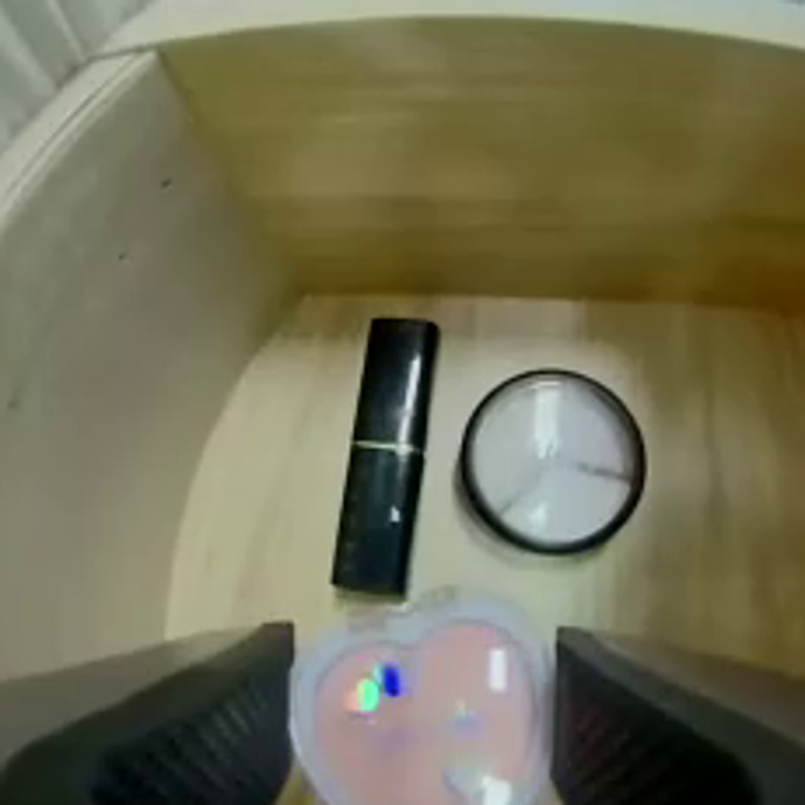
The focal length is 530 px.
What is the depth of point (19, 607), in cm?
9.0
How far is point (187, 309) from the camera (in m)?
0.13
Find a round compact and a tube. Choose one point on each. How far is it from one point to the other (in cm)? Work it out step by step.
Round compact: at (554, 460), depth ~ 14.5 cm
Tube: at (386, 449), depth ~ 14.6 cm
Offset across the image ~ 4.7 cm
Depth offset = 14.6 - 14.5 = 0.1 cm
Straight-line distance = sqrt(offset across the image**2 + depth offset**2) = sqrt(4.7**2 + 0.1**2) = 4.7 cm
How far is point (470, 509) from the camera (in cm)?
15.0
